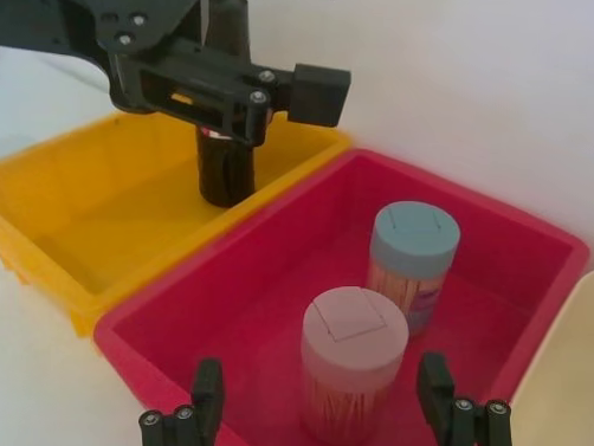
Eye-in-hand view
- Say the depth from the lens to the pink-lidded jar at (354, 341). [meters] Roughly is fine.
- around 0.21 m
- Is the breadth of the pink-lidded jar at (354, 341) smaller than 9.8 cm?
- yes
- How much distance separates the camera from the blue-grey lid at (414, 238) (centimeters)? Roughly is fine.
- around 26 cm
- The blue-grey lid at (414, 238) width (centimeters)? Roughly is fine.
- around 5 cm
